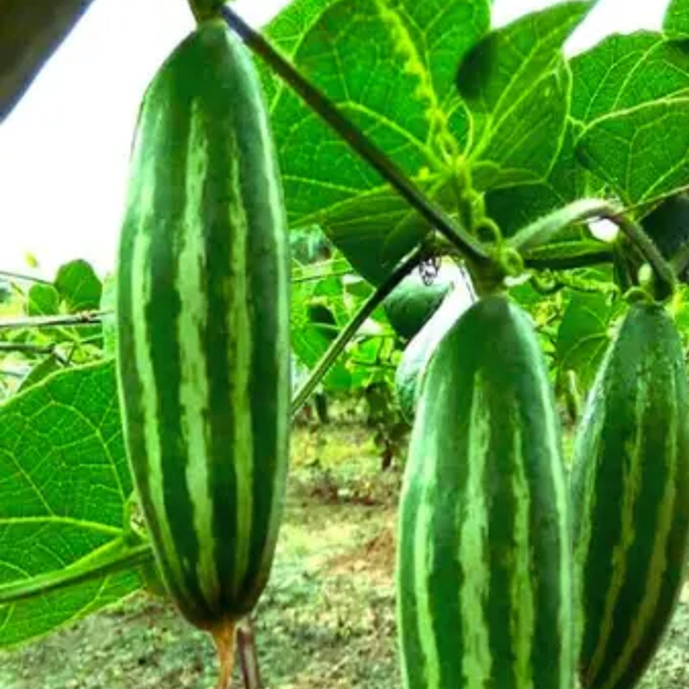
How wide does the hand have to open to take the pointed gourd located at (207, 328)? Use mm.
Something like 27 millimetres.
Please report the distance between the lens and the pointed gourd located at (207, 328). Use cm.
Somewhere near 31.4 centimetres.
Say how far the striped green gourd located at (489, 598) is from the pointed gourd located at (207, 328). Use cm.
I get 6.7 centimetres.
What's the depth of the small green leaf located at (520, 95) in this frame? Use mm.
It's about 397 millimetres away.
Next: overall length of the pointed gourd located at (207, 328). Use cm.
9.7 centimetres.
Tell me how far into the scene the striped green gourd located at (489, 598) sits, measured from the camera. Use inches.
13.2 inches from the camera.
